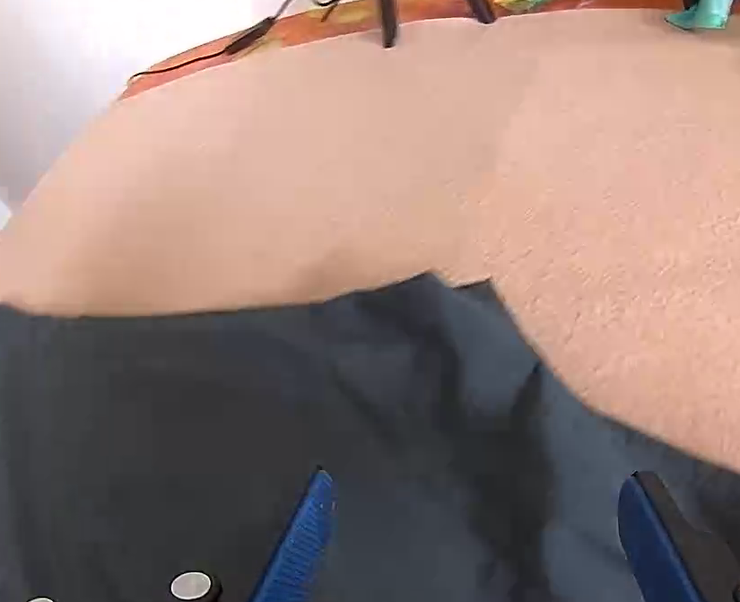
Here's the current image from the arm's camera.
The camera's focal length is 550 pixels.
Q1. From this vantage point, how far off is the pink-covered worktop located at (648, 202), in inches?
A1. ~9.4 in

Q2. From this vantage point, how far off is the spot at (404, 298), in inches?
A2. ~9.8 in

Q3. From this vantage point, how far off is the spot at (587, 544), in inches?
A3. ~5.7 in

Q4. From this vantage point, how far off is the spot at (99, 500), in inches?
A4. ~9.5 in

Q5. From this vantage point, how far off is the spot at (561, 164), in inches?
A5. ~10.9 in

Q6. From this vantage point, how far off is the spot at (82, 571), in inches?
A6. ~8.6 in

